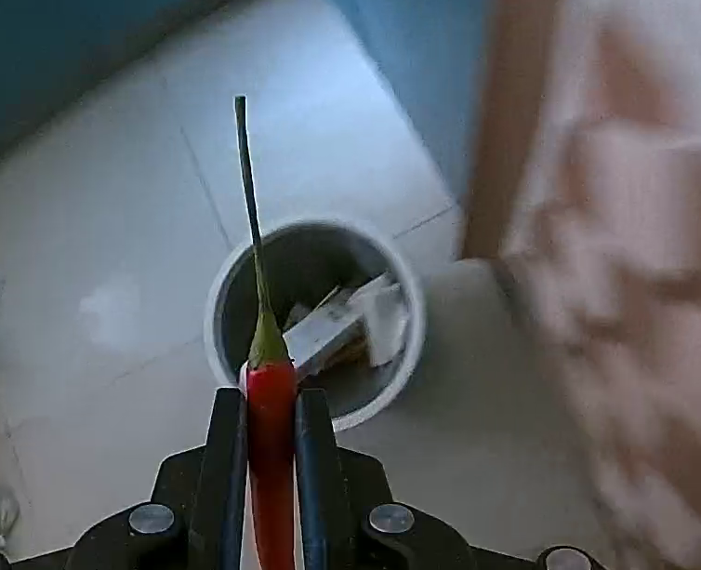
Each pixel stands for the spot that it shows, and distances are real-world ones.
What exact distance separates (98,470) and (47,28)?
78.3 centimetres

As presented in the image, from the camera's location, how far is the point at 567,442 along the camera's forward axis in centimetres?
76.5

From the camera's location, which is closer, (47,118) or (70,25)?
(70,25)

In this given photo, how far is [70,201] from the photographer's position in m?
1.015

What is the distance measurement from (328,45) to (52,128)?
1.973 feet

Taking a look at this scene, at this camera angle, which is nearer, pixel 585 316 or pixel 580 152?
pixel 580 152

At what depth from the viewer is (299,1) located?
970mm

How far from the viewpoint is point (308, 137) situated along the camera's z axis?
92.4cm

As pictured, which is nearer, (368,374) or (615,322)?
(615,322)

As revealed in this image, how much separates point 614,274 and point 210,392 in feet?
2.528

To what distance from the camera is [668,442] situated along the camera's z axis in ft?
0.668

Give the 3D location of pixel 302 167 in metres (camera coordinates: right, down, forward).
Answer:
(-0.076, -0.188, 0.918)

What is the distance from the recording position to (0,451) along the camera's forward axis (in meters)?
0.951

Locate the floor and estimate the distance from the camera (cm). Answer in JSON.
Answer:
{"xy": [106, 311], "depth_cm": 95.2}

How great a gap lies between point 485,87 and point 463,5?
7.8cm

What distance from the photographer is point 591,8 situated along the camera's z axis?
5.27 inches

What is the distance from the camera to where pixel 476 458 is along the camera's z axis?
2.580ft

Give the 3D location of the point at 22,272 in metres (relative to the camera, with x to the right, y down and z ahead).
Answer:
(-0.643, -0.019, 1.011)
